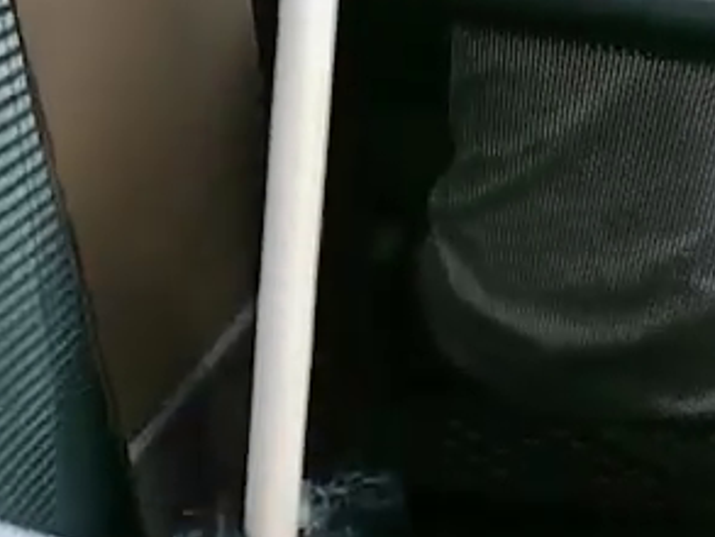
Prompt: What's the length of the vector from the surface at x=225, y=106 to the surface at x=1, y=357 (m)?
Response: 0.47

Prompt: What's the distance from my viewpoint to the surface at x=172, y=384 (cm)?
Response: 148

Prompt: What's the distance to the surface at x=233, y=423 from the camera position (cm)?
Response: 162

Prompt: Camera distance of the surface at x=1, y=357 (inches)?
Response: 48

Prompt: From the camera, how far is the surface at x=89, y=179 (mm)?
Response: 1244

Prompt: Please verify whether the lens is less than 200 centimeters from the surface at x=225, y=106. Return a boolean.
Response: True

